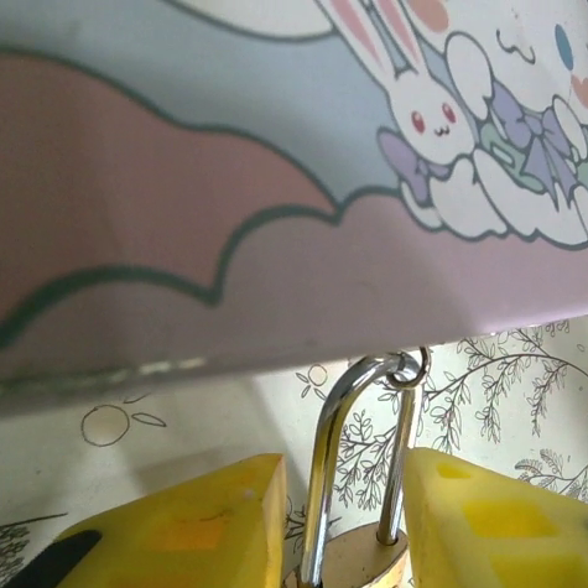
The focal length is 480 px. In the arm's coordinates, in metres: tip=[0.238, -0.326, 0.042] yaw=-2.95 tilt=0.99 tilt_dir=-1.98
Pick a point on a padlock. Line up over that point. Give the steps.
Padlock: at (363, 562)
Spot straight below the gripper: (273, 471)
Gap right in the picture ≈ 0.016 m
Gap up in the picture ≈ -0.019 m
Picture right, in the arm's axes = (cos(yaw), sin(yaw)) = (cos(-2.95), sin(-2.95)) = (-0.982, -0.190)
Picture up, in the arm's axes = (-sin(yaw), cos(yaw)) = (0.190, -0.982)
Move = gap right × picture right + gap up × picture up = 0.016 × (-0.982, -0.190) + (-0.019) × (0.190, -0.982) = (-0.019, 0.016) m
New position = tip + move = (0.238, -0.326) + (-0.019, 0.016) = (0.219, -0.310) m
Length of the move = √((-0.019)² + 0.016²) = 0.025 m
Lined up before the move (within 0.02 m)? 0.025 ≥ 0.02, so no
